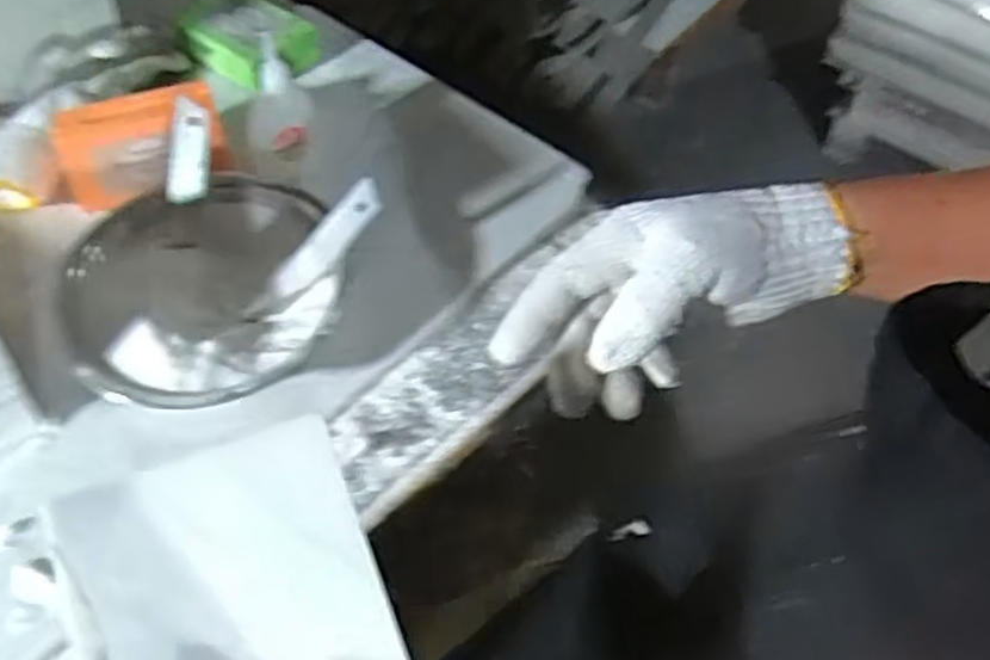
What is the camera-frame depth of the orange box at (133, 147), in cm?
52.8
